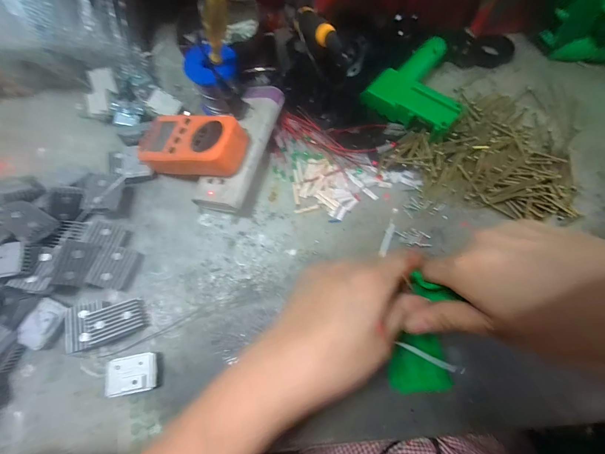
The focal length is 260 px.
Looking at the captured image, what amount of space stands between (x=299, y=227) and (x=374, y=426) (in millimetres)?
212

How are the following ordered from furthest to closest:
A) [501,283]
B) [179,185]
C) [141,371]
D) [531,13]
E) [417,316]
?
[531,13] > [179,185] > [141,371] > [417,316] > [501,283]

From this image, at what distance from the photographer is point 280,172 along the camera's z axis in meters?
0.341

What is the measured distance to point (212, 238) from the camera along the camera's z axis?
12.47 inches

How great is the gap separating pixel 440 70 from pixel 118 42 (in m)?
0.451

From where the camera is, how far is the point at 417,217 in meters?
0.315

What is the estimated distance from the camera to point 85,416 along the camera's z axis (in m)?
0.256

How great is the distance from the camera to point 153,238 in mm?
318

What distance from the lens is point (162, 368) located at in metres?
0.270

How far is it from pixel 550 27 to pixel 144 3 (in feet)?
1.923

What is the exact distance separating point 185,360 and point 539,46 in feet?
2.024

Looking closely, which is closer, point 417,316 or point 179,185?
point 417,316

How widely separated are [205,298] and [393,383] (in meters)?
0.205

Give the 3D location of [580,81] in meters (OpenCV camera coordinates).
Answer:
(0.371, -0.194, 0.353)

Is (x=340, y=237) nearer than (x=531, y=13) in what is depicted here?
Yes

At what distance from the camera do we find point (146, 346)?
0.278 meters

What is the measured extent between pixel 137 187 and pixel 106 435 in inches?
10.42

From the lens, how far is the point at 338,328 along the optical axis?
0.153 m

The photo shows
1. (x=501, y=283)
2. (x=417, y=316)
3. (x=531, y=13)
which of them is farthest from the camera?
(x=531, y=13)

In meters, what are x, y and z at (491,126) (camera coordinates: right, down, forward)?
(0.244, -0.130, 0.342)

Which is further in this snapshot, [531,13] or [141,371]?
[531,13]

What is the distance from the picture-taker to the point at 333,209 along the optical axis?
318 mm

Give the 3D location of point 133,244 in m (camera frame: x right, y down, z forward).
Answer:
(-0.198, 0.021, 0.311)
